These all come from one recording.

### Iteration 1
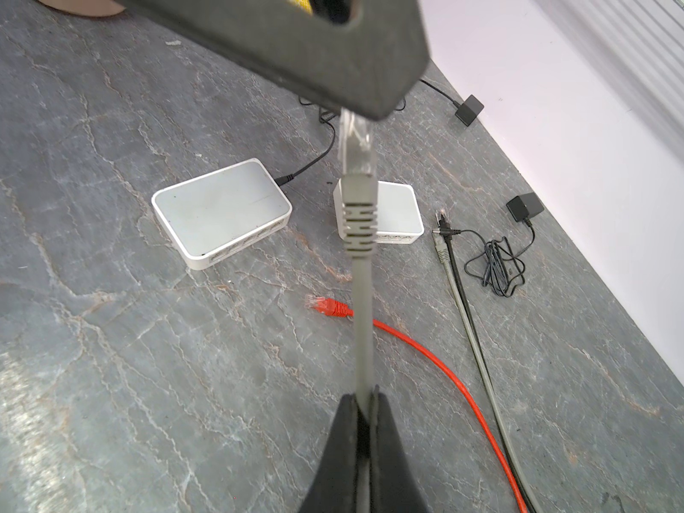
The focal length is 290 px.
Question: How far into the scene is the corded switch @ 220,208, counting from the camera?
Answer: 268 millimetres


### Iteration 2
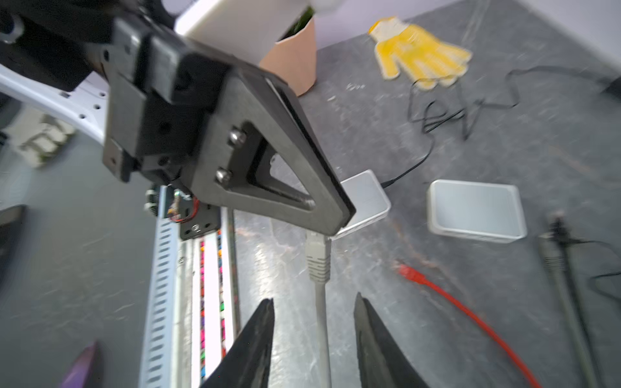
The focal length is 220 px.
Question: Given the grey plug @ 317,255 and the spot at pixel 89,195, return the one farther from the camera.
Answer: The spot at pixel 89,195

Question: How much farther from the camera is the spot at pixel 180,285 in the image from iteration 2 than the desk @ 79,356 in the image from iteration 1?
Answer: 123 millimetres


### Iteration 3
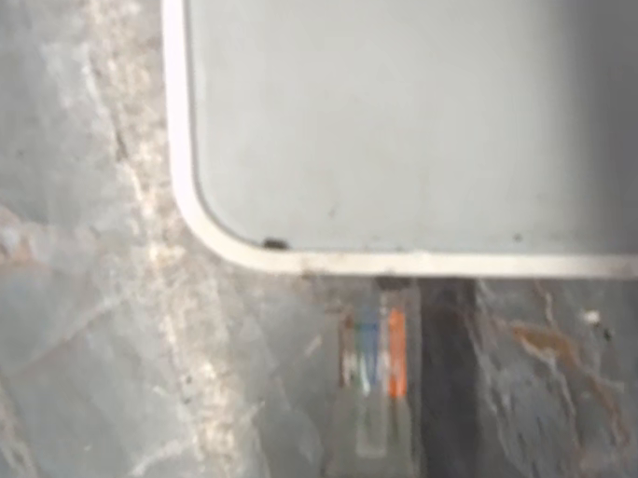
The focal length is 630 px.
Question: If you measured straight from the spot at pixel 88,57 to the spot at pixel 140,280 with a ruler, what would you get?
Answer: 31 millimetres


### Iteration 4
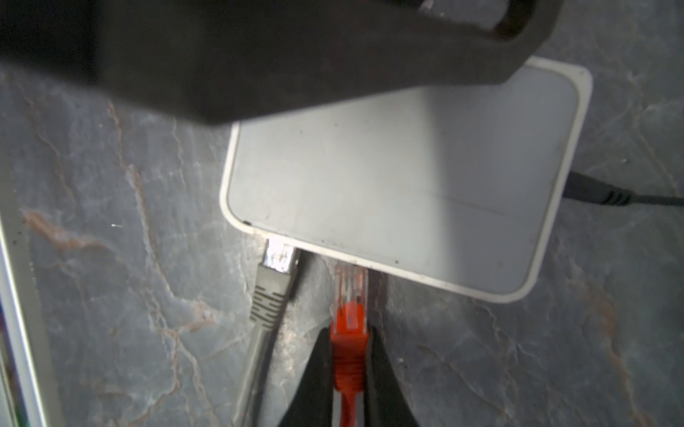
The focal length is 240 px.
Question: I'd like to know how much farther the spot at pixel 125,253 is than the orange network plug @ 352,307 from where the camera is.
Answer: 21 millimetres

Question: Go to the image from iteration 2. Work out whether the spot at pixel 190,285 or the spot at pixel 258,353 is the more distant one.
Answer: The spot at pixel 190,285

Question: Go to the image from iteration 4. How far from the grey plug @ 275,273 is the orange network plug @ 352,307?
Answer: 33 millimetres

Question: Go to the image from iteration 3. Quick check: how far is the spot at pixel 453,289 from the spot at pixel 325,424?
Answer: 28 millimetres

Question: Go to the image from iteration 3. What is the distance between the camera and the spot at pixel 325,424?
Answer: 98 millimetres

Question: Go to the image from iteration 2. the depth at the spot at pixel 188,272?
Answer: 343 millimetres

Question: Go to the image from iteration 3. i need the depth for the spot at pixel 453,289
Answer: 90 millimetres

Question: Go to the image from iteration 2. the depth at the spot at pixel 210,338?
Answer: 300 millimetres

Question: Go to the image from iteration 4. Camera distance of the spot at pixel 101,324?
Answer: 112 millimetres

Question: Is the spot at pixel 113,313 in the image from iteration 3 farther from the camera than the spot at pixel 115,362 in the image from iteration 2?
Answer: No

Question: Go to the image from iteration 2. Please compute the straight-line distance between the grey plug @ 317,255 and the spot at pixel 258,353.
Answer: 50 millimetres

